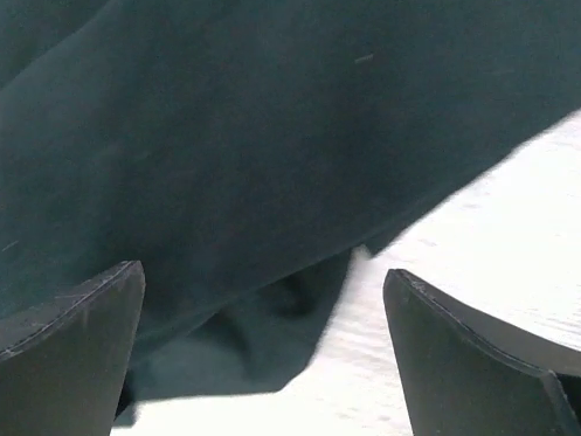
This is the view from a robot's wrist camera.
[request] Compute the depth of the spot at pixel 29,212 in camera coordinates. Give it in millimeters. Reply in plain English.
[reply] In this image, the depth of the spot at pixel 29,212 is roughly 142 millimeters.
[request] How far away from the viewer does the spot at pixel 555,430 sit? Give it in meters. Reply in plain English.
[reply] Along the camera's viewing axis, the spot at pixel 555,430 is 0.062 meters out.
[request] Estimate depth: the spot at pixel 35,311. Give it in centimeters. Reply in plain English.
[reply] In this image, the depth of the spot at pixel 35,311 is roughly 9.7 centimeters.
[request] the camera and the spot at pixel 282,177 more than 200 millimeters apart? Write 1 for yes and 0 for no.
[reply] 0
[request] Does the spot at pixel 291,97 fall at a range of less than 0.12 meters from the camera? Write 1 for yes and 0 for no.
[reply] 0
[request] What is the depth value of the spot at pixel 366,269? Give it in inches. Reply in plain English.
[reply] From the viewpoint of this photo, the spot at pixel 366,269 is 8.4 inches away.
